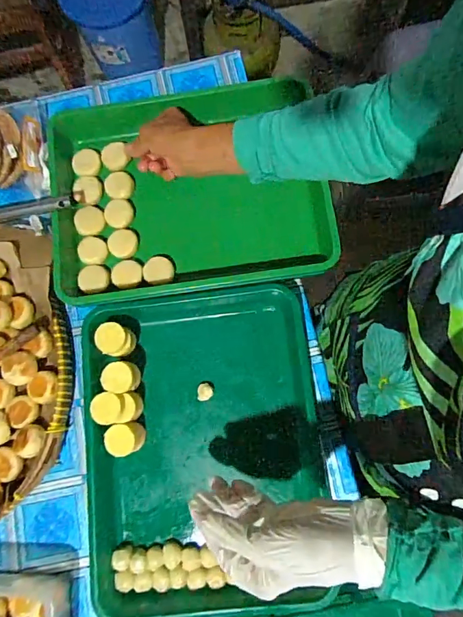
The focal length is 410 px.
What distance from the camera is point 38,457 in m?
0.495

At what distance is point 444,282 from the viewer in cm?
21.1

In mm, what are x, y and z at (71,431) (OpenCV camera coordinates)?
(-205, 157, 525)

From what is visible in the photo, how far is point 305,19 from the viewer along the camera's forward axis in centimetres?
138.6

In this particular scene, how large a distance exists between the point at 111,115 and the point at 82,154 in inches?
2.61

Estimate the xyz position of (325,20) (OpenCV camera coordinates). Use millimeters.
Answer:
(318, -973, 1387)

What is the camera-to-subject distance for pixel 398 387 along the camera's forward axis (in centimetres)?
32.8

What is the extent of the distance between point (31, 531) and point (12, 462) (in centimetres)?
8.9

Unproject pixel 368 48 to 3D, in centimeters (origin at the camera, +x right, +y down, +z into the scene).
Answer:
(44.1, -84.1, 132.4)

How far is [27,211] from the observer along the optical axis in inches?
20.38

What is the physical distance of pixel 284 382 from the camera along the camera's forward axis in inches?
20.77

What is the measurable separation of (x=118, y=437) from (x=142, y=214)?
0.288 metres

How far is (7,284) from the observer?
55.3 cm

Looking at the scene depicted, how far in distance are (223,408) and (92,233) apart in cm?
29.1

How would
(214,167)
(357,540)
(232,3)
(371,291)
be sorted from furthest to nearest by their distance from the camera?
(232,3)
(214,167)
(371,291)
(357,540)

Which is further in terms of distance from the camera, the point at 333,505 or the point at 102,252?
the point at 102,252

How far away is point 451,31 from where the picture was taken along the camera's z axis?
1.021ft

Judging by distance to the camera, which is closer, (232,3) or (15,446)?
(15,446)

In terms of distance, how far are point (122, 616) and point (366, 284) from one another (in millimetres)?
435

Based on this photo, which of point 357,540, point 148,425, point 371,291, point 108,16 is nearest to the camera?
point 357,540

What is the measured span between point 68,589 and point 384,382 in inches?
17.15

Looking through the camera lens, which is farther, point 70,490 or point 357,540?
point 70,490

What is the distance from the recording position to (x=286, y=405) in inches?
20.56
